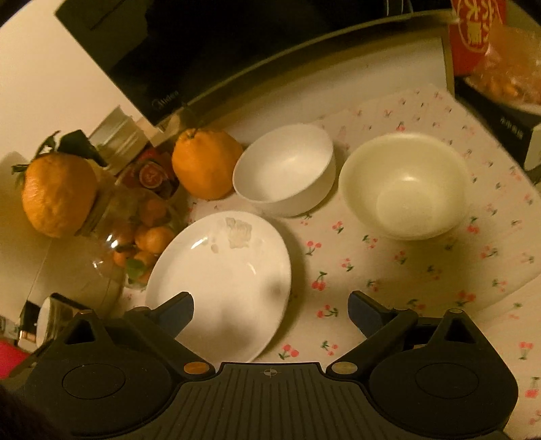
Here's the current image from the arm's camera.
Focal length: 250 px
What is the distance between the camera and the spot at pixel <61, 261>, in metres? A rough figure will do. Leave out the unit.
0.25
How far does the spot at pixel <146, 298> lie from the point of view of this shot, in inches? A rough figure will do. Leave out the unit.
10
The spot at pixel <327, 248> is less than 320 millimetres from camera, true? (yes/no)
Yes.
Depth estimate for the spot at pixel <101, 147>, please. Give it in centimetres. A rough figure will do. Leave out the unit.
27
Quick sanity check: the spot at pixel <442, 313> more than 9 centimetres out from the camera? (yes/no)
Yes.
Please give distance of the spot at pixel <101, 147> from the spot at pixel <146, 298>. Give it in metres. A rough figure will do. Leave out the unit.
0.20
